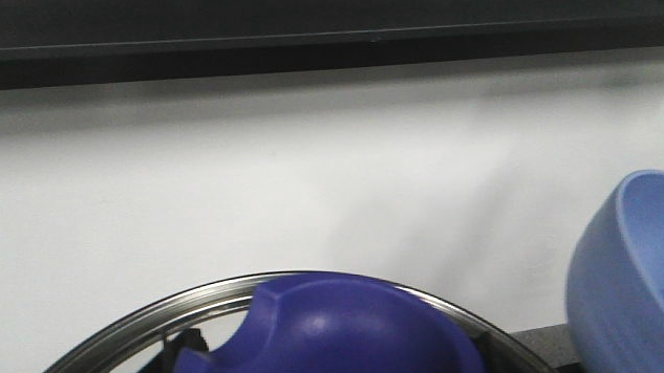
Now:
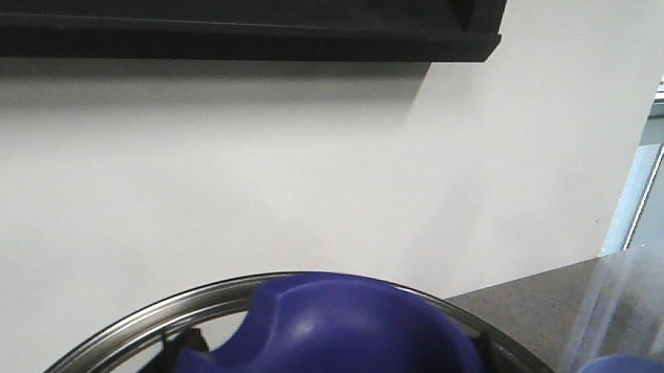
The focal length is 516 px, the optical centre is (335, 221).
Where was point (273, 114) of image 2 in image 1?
[521, 108]
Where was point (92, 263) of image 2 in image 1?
[354, 247]
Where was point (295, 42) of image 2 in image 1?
[568, 35]
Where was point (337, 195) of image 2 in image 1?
[578, 188]
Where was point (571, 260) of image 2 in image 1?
out of view
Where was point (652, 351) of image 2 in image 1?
out of view
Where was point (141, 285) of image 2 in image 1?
[390, 269]
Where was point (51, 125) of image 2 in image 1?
[335, 127]
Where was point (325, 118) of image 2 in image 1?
[574, 109]
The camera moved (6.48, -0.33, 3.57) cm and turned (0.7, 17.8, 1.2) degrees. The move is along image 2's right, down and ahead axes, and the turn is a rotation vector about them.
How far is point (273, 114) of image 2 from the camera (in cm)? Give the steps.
Same point in image 1: (521, 108)
Lens distortion: small
Corrected for the turn = (521, 108) rotated by (-0.7, -17.8, -1.2) degrees = (351, 119)
Shift in x = 351 - 273 = 78 px
Pixels from centre = 351 - 335 = 16 px
Depth = (focal length × move right - pixels from centre × move ahead) / shift = (516 × 6.48 - 16 × 3.57) / 78 = (3343.68 - 57.12) / 78 = 3286.56 / 78 = 42.1 cm
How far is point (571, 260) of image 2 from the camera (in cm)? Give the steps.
Same point in image 1: out of view, so can't triangulate
Depth by eye ≈ 76.8 cm
